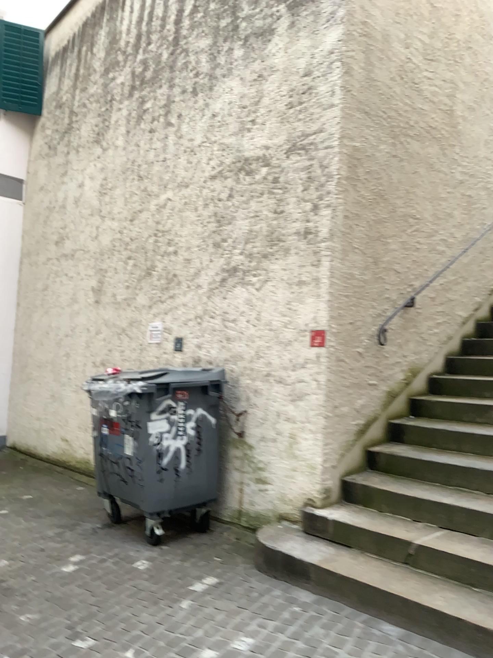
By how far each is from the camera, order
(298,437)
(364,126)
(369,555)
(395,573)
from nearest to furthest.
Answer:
(395,573) < (369,555) < (298,437) < (364,126)

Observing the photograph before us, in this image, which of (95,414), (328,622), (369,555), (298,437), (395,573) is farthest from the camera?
(95,414)

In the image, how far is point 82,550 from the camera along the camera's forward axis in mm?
4125

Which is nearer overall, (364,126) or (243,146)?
(364,126)

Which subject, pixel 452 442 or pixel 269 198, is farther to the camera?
pixel 269 198

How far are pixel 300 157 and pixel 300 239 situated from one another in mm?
660

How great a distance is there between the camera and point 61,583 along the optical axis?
357 centimetres

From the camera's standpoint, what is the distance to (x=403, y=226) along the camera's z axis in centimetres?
463

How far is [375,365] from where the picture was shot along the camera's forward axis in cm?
435

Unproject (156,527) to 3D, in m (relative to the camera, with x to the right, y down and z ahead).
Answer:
(-0.69, 1.52, 4.21)

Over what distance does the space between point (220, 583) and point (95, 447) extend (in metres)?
1.84

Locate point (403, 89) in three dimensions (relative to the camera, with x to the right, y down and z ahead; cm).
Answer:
(129, -197, 459)

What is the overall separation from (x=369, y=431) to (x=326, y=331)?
924 millimetres

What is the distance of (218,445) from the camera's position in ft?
15.2

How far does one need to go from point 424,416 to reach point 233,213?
237 cm

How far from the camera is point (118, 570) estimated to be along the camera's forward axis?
3715 millimetres

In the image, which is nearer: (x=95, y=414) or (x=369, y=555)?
(x=369, y=555)

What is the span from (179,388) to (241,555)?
4.23 ft

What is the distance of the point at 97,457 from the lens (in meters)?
4.73

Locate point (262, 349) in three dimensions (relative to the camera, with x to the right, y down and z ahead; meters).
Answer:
(0.12, 0.18, 4.44)

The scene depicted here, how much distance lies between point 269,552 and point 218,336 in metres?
1.91

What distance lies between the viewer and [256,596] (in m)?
3.24

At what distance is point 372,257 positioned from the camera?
171 inches
